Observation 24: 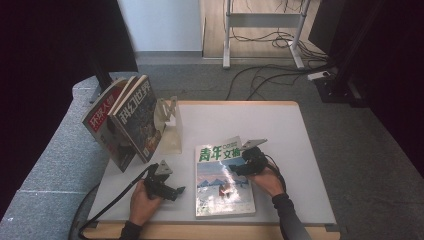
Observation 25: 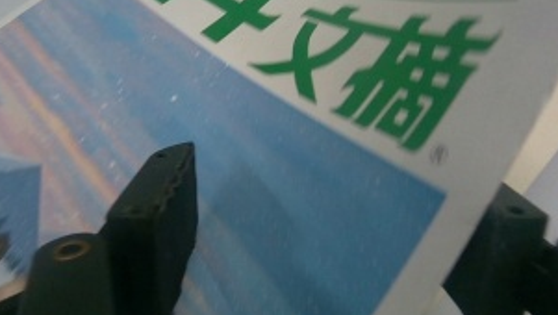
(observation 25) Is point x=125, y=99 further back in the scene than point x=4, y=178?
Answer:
Yep
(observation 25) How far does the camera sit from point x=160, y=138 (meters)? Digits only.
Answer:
0.110
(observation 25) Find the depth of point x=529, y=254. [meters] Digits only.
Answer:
0.072
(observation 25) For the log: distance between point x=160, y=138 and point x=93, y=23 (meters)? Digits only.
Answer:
0.080
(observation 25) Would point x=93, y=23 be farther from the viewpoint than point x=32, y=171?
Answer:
Yep
